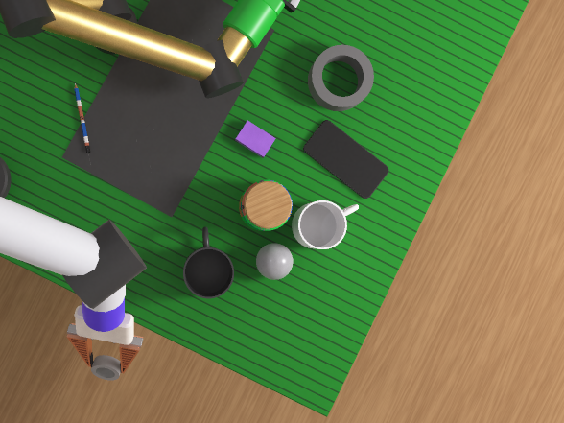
Measured from the camera, the point at (186, 305) is 1.41 meters away.
In the real scene, the phone at (345, 159) and the ball at (274, 261) are separated by 0.24 meters, point to point.
The phone at (345, 159) is at a depth of 1.44 meters.
The point at (177, 350) and the ball at (274, 261) differ in depth, and the closer of them is the ball at (274, 261).
The distance between the camera and the point at (264, 26) comes out to 1.32 meters.
Out of the point at (26, 230) and the point at (321, 72), closest to the camera is the point at (26, 230).
